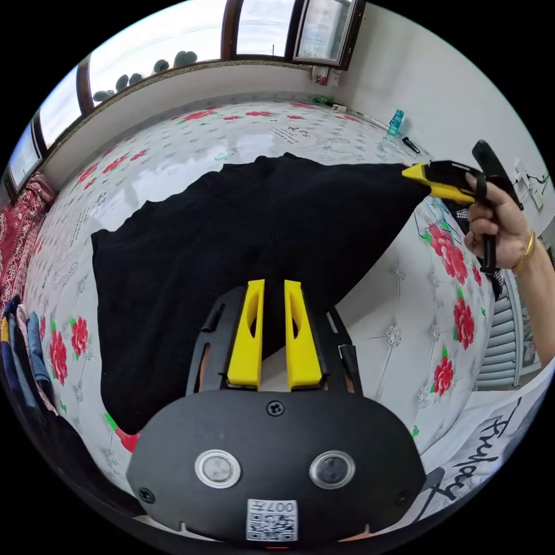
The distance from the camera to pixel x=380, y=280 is 0.223 metres.
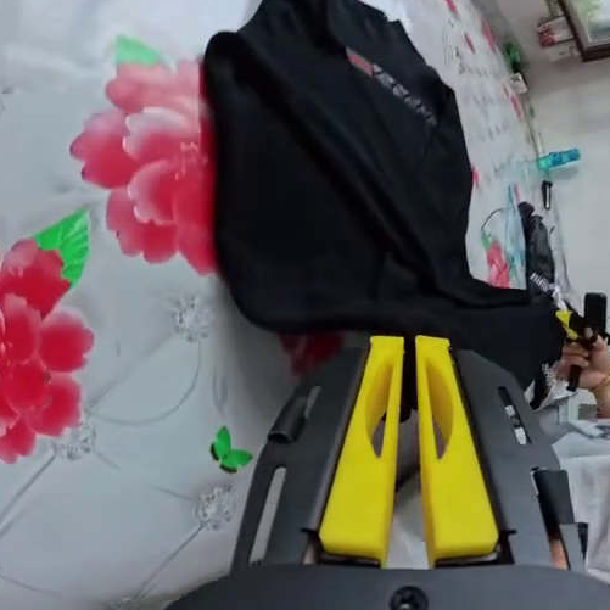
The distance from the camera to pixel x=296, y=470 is 0.074 metres.
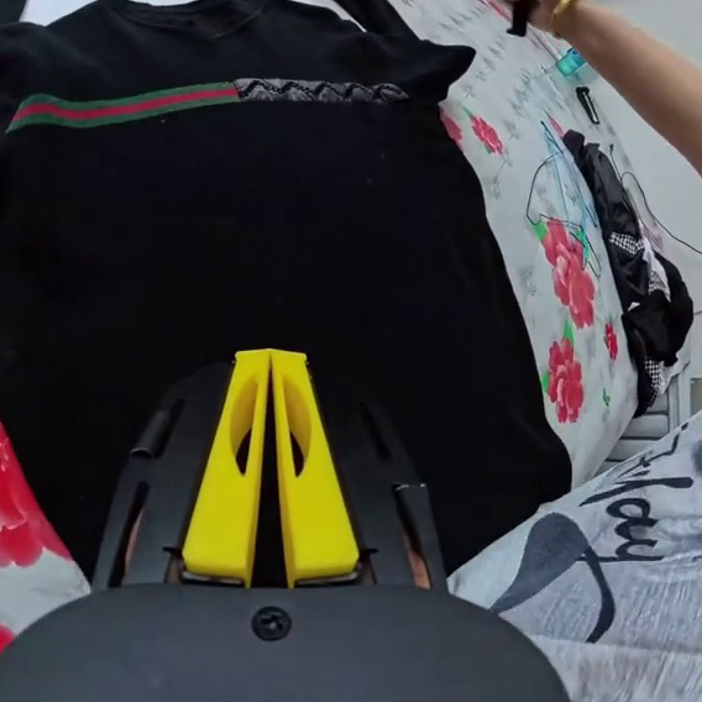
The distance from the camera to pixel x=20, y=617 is 0.113 metres.
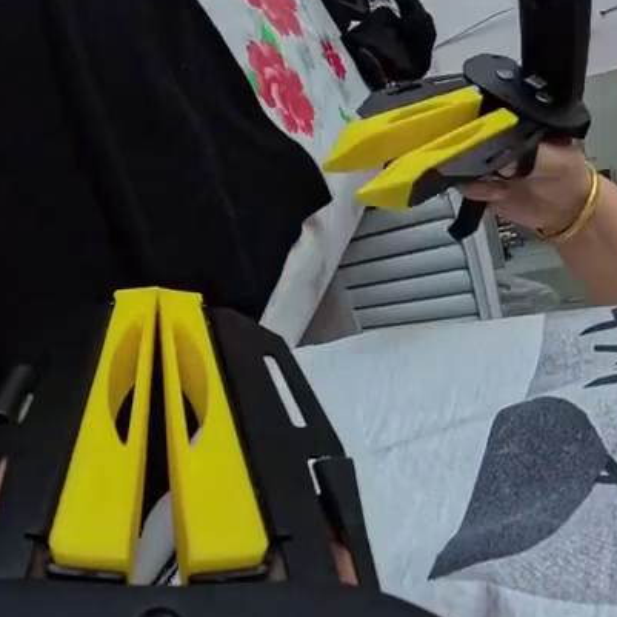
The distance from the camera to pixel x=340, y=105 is 0.590 metres.
